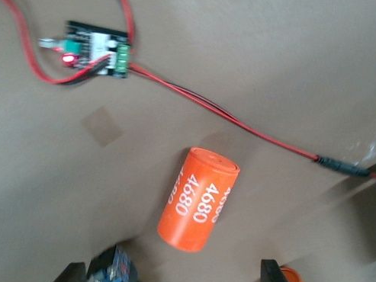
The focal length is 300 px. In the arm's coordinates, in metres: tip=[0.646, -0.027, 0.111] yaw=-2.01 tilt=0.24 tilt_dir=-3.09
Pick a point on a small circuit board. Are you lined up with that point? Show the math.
Small circuit board: pixel (93, 50)
Where the gripper would land: (168, 196)
Offset right in the picture ≈ -0.052 m
Offset up in the picture ≈ 0.120 m
Picture right, in the arm's axes = (cos(yaw), sin(yaw)) = (cos(-2.01), sin(-2.01)) = (-0.425, -0.905)
Picture up, in the arm's axes = (-sin(yaw), cos(yaw)) = (0.905, -0.425)
Move = offset right × picture right + offset up × picture up = -0.052 × (-0.425, -0.905) + 0.120 × (0.905, -0.425) = (0.131, -0.004) m
Target = tip + move = (0.646, -0.027) + (0.131, -0.004) = (0.777, -0.031) m
Length of the move = √(0.131² + (-0.004)²) = 0.131 m
Lined up (within 0.02 m)? 0.131 ≥ 0.02, so no
